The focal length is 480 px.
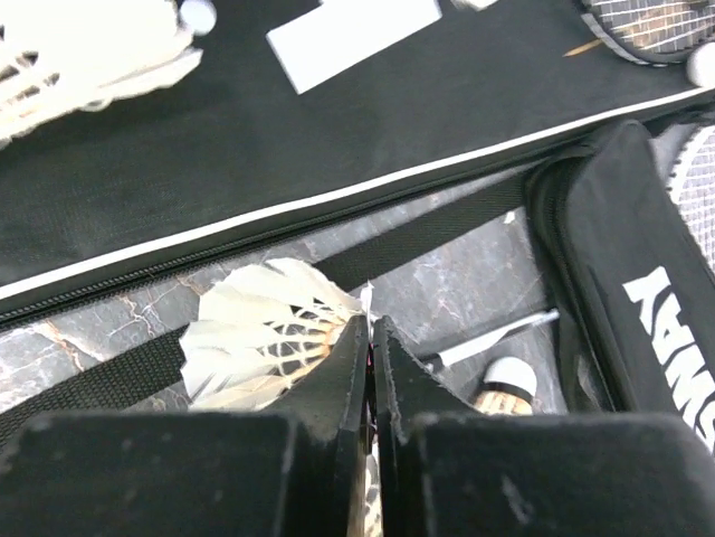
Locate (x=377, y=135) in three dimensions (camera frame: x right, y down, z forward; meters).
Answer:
(0.009, -0.057, 0.208)

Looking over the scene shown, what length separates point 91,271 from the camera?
0.157m

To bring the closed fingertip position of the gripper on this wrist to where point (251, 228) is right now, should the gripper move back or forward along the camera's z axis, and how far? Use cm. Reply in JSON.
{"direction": "forward", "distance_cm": 3.9}

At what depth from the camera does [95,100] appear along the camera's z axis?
14.2 centimetres

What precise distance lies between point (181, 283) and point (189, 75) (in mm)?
76

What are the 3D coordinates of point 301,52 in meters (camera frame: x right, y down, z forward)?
(-0.022, -0.085, 0.190)

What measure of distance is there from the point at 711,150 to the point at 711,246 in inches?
2.94

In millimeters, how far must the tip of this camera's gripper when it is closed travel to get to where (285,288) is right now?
29

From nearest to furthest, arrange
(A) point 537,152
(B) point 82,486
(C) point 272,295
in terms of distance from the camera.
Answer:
1. (B) point 82,486
2. (C) point 272,295
3. (A) point 537,152

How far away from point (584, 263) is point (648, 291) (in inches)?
3.16

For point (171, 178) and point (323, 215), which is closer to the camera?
point (171, 178)

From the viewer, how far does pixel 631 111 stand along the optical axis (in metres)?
0.286

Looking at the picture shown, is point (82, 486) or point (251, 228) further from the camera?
point (251, 228)

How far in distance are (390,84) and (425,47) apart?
0.026 metres

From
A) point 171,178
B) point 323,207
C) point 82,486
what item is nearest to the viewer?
point 82,486

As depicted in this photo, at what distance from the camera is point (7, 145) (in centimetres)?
14.6

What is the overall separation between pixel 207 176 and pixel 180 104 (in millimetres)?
26

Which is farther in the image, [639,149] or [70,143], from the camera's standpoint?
[639,149]

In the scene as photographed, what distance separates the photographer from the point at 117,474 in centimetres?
3.2

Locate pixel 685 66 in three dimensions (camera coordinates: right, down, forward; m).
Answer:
(0.217, -0.133, 0.309)

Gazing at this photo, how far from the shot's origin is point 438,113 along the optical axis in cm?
22.2

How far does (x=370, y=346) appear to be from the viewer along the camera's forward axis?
0.382 feet

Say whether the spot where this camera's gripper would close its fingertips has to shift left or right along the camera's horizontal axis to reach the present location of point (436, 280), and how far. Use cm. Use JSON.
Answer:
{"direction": "right", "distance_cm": 3.6}

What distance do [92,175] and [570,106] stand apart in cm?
23.7

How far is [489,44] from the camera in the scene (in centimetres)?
23.5

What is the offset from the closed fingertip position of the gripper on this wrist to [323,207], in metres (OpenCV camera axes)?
(-0.018, -0.042, 0.051)

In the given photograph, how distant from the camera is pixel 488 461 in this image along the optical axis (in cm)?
3.1
